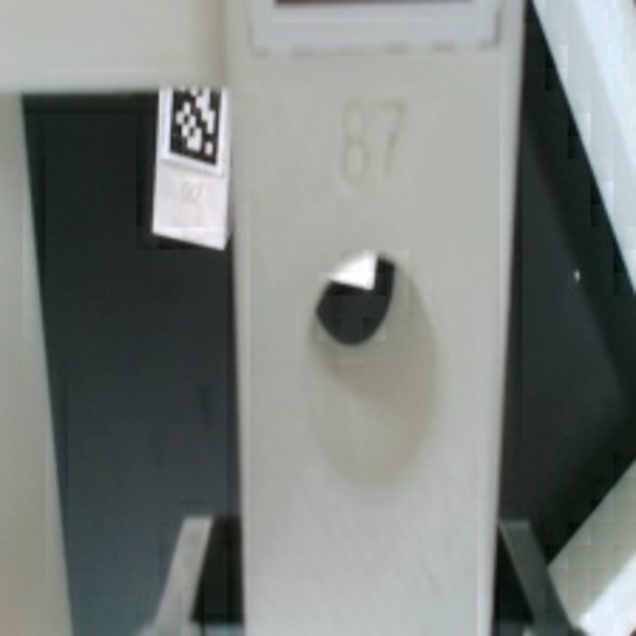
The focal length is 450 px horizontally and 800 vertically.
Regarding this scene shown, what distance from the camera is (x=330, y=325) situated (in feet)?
0.764

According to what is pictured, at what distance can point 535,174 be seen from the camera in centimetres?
22.6

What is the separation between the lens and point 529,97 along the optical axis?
0.221 metres

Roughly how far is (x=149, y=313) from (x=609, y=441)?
0.247 metres

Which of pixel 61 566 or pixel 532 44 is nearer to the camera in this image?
pixel 532 44

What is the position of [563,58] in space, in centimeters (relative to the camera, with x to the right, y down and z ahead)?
(11.6, -6.9, 21.7)

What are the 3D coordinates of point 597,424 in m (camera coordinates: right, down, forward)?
(0.147, 0.034, 0.241)

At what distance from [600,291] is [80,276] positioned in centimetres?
26.6

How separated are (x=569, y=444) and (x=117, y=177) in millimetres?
247

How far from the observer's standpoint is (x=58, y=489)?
240mm

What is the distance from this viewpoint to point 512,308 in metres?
0.233

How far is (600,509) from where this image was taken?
240 mm

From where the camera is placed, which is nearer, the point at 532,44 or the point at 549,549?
the point at 532,44

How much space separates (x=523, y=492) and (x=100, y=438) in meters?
0.227

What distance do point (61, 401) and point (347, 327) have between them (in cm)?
15.1

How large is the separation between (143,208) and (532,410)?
21.0 cm

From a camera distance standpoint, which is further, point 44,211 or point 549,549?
point 549,549

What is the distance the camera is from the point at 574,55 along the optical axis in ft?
0.701

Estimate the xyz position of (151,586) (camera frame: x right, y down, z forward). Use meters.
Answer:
(-0.094, 0.084, 0.247)

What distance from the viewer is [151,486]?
241 millimetres

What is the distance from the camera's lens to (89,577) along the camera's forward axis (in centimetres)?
24.6
